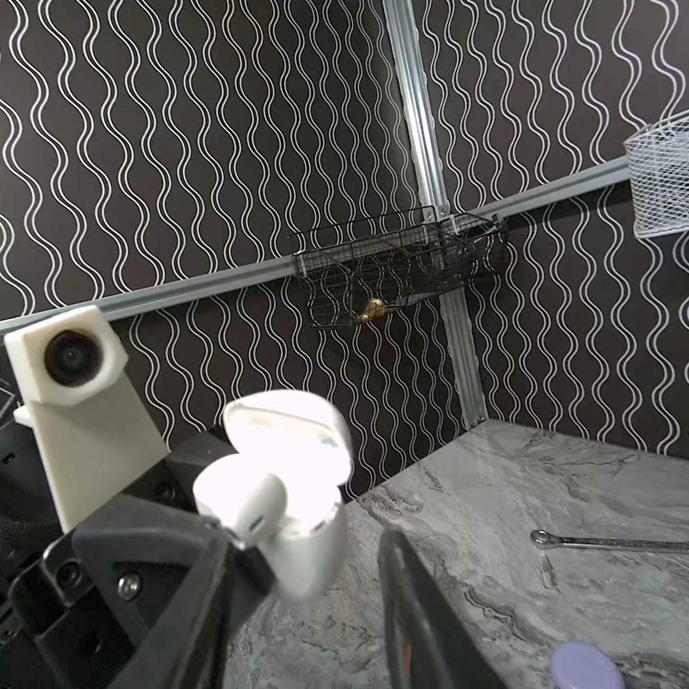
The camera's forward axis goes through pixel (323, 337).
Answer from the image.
I'm trying to figure out where the white earbud is compared to the tips of the gripper fingers. Can you give me x, y, z in centimeters? The axes follow the camera: x right, y down, z forward.
(-1.2, -0.9, 0.1)
